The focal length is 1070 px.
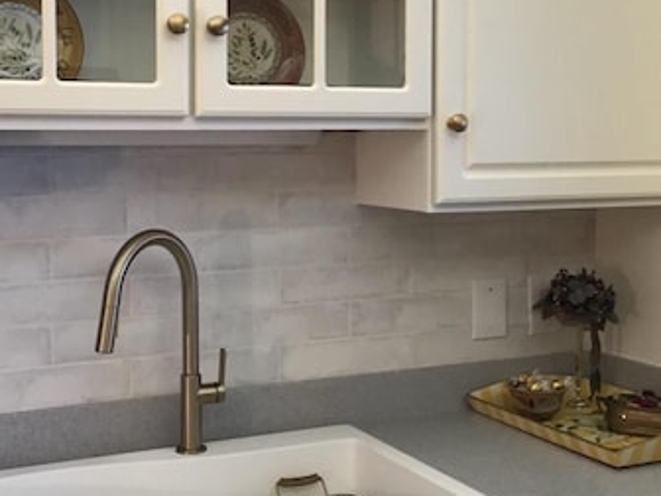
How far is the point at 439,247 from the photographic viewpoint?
7.24 ft

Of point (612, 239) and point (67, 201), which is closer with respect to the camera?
point (67, 201)

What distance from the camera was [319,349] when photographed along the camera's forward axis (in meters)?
2.10

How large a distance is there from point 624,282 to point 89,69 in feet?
4.10

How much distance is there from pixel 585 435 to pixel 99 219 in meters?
0.95

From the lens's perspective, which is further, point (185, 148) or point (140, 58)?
point (185, 148)

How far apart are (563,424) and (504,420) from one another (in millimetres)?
133

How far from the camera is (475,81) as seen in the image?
1.85m

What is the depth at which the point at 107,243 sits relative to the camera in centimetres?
190

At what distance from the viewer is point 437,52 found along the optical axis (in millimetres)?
1820

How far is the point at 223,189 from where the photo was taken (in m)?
1.99

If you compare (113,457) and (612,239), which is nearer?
(113,457)

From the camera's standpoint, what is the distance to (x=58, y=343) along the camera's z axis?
188cm

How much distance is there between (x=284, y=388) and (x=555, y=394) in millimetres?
521

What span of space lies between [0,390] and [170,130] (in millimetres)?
549

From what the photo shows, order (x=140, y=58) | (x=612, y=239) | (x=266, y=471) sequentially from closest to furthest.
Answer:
1. (x=140, y=58)
2. (x=266, y=471)
3. (x=612, y=239)

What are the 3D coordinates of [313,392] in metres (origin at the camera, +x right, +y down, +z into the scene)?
(-0.03, 0.28, 2.09)

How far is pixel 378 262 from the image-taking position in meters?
2.15

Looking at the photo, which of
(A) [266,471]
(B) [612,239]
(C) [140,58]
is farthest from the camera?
(B) [612,239]

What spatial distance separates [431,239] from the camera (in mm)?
2196

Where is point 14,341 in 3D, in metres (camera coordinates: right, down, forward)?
(-0.54, 0.16, 1.85)

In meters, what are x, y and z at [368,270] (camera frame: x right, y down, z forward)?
(0.08, 0.04, 2.14)

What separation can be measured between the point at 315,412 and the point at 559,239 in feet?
2.18
